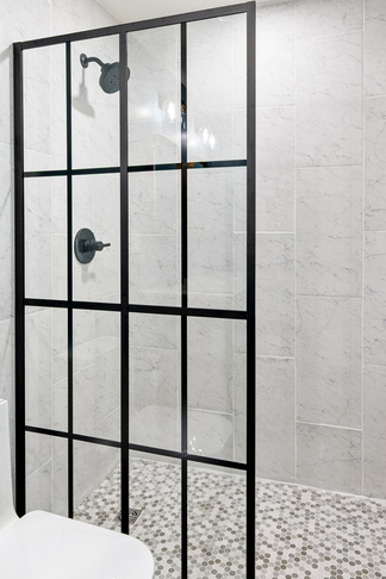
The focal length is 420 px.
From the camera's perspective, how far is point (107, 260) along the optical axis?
4.74 feet

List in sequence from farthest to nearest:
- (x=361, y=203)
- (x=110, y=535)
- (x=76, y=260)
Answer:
1. (x=361, y=203)
2. (x=76, y=260)
3. (x=110, y=535)

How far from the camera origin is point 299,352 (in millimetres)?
2085

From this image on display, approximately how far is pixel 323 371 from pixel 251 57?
1449 mm

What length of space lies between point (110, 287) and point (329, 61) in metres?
1.48

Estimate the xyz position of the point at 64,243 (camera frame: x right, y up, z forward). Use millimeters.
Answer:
(-449, 167, 1507)

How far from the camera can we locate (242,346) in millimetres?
1305

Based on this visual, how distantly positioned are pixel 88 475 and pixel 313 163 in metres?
1.63

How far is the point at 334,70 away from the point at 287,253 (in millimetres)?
880

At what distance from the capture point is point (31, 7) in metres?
1.54

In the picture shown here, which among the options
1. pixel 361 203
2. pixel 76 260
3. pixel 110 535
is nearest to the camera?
pixel 110 535

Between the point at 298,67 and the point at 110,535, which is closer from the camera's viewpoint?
the point at 110,535

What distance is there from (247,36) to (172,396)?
1.12m

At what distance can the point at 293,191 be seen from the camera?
2.02m

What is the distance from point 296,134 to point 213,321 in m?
1.16

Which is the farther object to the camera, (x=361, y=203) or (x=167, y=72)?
(x=361, y=203)

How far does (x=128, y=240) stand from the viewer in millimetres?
1394

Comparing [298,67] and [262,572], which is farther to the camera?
[298,67]

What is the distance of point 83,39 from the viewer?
140 centimetres

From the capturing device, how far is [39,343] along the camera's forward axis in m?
1.58

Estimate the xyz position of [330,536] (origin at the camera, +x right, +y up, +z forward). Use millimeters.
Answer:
(567, -1007, 1794)

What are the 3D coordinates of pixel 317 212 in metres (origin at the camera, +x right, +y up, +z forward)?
(0.60, 0.37, 1.99)

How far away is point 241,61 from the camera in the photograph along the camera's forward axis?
1210 mm
